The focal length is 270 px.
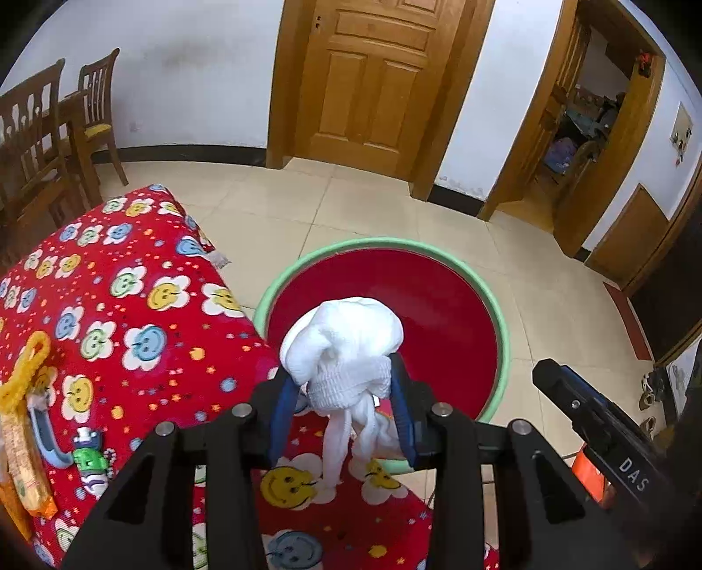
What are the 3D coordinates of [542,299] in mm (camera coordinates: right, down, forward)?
(1003, 47, 1135)

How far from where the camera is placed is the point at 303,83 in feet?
3.985

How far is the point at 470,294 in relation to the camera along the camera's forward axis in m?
0.278

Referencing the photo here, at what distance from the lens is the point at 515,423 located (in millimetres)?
63

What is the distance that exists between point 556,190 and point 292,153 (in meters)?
2.676

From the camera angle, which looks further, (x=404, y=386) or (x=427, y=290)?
(x=427, y=290)

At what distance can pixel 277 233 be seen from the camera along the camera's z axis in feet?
3.593

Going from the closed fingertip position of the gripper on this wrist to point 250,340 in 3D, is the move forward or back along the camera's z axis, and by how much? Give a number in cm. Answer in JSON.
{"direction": "forward", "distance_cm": 3.7}

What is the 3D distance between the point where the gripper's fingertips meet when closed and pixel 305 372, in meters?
0.037

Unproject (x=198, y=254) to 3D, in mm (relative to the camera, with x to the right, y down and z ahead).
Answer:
(-130, -31, 209)

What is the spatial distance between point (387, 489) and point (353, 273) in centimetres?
23.9

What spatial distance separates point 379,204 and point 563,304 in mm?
1177

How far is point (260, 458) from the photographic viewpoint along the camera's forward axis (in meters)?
0.061

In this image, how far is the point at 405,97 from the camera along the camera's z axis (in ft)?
4.018

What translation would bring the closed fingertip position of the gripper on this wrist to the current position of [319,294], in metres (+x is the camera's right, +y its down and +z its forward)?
(-0.033, -0.029, 0.178)

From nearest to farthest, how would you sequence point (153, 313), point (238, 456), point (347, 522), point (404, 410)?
point (238, 456) < point (404, 410) < point (347, 522) < point (153, 313)

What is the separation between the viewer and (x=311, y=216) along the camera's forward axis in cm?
120.7

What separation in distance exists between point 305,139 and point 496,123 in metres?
1.134

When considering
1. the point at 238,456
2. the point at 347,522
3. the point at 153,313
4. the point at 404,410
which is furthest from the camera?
the point at 153,313

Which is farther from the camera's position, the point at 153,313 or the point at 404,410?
the point at 153,313

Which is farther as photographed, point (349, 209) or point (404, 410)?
point (349, 209)

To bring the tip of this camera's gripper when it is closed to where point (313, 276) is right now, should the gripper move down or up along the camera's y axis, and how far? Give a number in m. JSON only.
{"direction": "up", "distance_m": 0.049}

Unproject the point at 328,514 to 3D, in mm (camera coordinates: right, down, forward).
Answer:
(-10, 118, 105)

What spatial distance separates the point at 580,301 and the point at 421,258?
63.98 inches

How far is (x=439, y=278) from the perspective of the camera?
0.995 ft

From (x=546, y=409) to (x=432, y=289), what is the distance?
0.889 m

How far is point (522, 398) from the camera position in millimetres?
758
